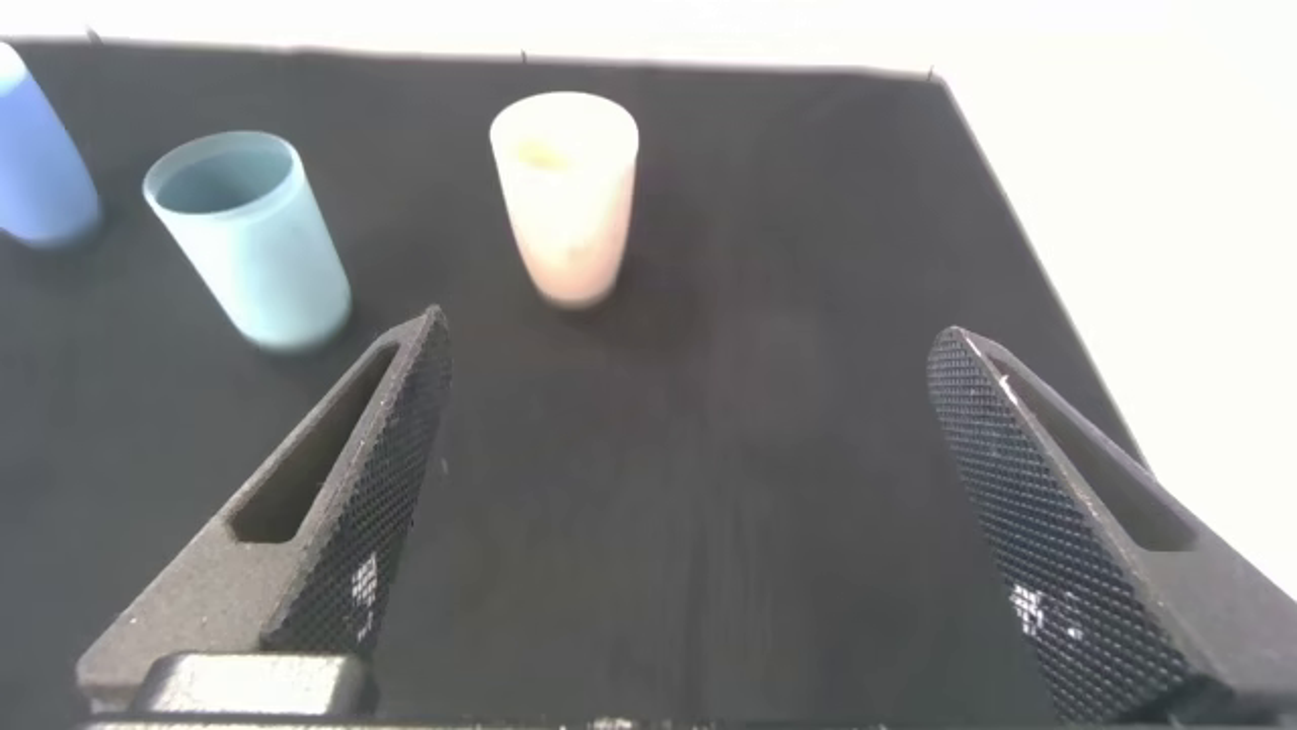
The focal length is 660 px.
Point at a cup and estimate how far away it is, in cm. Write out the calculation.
Pixel: (227, 189)
Opposite edges: (203, 277), (312, 200)
Apparent span = √((312 − 203)² + (277 − 200)²) = 133 px
Real span ≈ 6.6 cm
Distance from the camera = focal length × real span / apparent span = 660 × 6.6 / 133 = 32.8 cm
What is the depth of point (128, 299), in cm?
41.3
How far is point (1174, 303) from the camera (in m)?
0.441
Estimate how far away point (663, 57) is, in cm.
64.2
